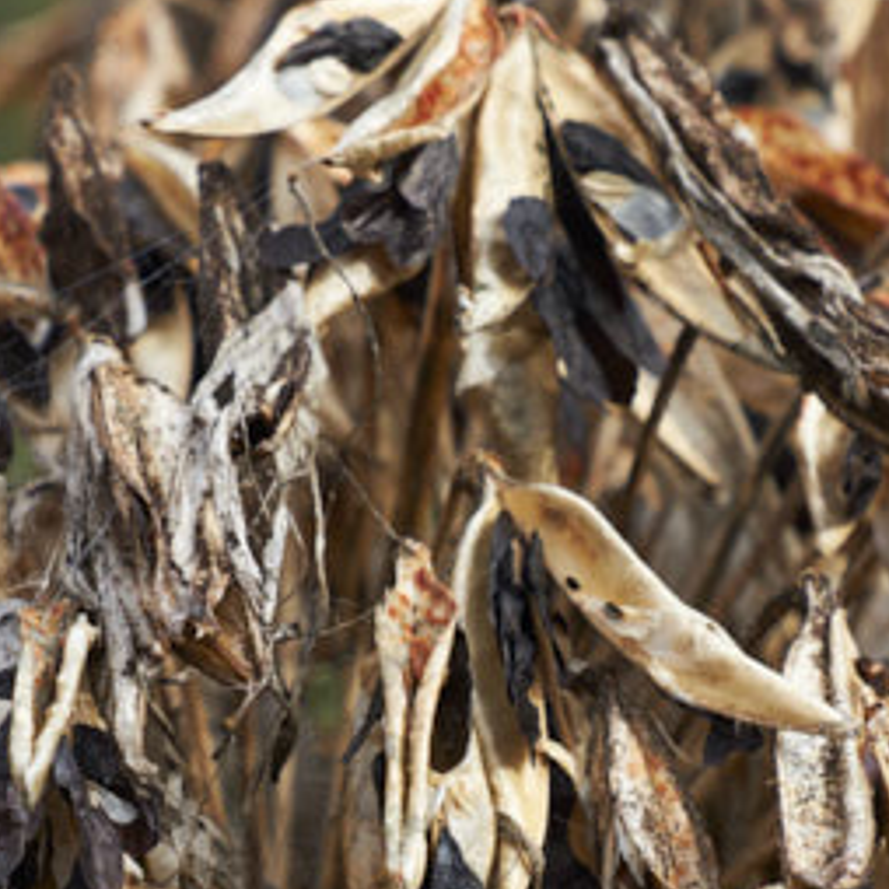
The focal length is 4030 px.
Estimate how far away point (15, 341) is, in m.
0.33
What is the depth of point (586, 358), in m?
0.30
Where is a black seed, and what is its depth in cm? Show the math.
Pixel: (512, 628)
Edge pixels: (502, 516), (530, 740)
Size in pixels = √((530 - 502)² + (740 - 516)²) = 226 px
Actual size ≈ 1.6 cm
Depth = focal length × actual size / size in pixels = 4030 × 1.6 / 226 = 28.5 cm
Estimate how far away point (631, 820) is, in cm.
28.1
